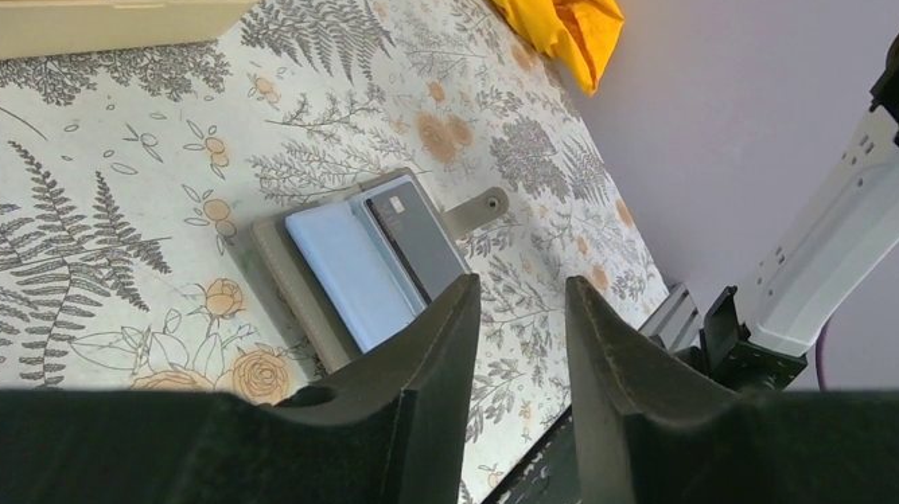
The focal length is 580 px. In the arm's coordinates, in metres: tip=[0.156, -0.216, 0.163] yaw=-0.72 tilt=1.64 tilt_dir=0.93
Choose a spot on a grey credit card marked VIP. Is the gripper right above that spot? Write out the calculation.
Grey credit card marked VIP: at (408, 226)
Spot straight below the gripper: (203, 451)
Gap right in the image ≈ 0.062 m
Gap up in the image ≈ 0.162 m
Image right, in the arm's axes = (cos(yaw), sin(yaw)) = (cos(-0.72), sin(-0.72)) = (0.752, -0.659)
Image up, in the arm's axes = (-sin(yaw), cos(yaw)) = (0.659, 0.752)
Move = gap right × image right + gap up × image up = 0.062 × (0.752, -0.659) + 0.162 × (0.659, 0.752) = (0.153, 0.081) m
Target = tip + move = (0.156, -0.216) + (0.153, 0.081) = (0.309, -0.135) m
Distance to move = √(0.153² + 0.081²) = 0.173 m
Lined up (within 0.02 m)? 0.173 ≥ 0.02, so no
